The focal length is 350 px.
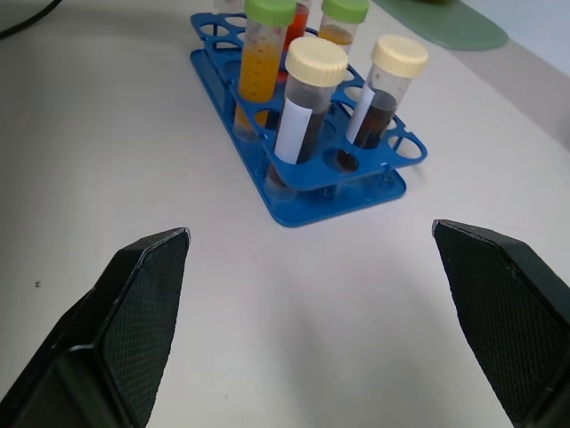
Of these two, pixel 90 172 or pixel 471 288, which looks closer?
pixel 471 288

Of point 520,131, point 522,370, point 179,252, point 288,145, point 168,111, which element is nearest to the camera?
point 522,370

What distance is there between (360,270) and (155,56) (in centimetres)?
30.2

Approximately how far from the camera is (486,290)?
0.077 metres

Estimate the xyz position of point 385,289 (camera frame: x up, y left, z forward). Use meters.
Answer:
(-0.052, -0.072, 0.246)

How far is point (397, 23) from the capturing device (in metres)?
0.543

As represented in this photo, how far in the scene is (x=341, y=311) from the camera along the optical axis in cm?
22.9

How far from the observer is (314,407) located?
0.627ft

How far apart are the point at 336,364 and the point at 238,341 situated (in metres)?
0.059

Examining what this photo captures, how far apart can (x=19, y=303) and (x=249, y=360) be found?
134mm

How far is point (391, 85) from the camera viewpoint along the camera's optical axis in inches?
8.89

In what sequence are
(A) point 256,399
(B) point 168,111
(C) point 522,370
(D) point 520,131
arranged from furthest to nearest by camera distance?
(D) point 520,131, (B) point 168,111, (A) point 256,399, (C) point 522,370

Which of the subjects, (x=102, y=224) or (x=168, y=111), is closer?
(x=102, y=224)

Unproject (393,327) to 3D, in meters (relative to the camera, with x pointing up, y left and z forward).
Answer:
(-0.073, -0.073, 0.228)

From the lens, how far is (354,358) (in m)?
0.211

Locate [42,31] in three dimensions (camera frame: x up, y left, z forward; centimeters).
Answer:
(18.9, 24.6, 35.4)

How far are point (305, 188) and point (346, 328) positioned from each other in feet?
0.308

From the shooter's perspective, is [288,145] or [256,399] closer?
[256,399]

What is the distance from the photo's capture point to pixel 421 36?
534 mm

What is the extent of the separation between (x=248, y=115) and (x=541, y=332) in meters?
0.237

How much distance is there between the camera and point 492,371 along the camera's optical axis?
74mm

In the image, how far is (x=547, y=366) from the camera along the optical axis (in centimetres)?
6.2

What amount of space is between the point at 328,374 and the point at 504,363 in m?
0.147
